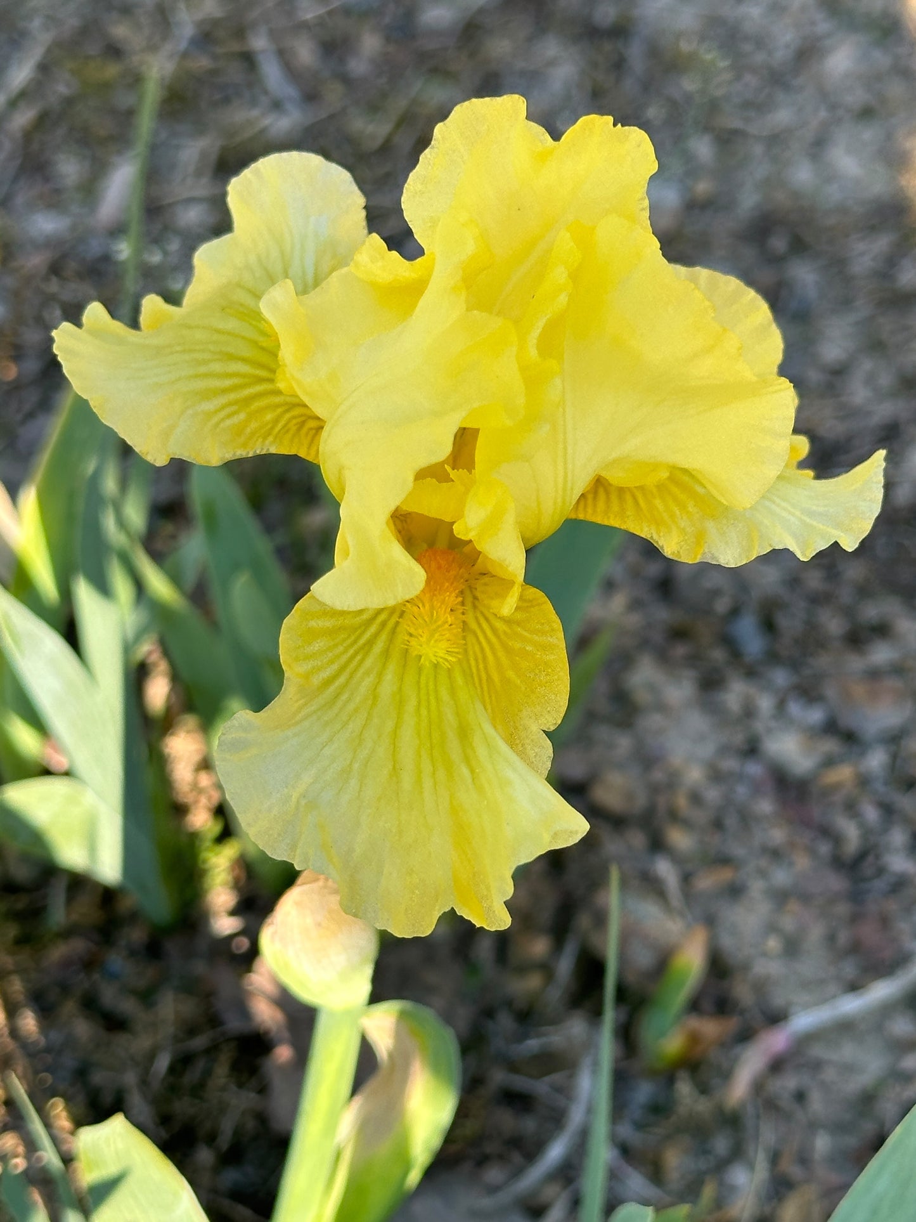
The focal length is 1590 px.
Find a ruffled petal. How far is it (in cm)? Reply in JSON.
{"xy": [390, 394], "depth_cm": 19.6}
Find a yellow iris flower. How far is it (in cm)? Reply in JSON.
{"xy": [459, 475], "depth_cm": 20.9}
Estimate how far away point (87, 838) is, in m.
0.287
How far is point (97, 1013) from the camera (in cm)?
31.2
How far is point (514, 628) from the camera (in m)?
0.217
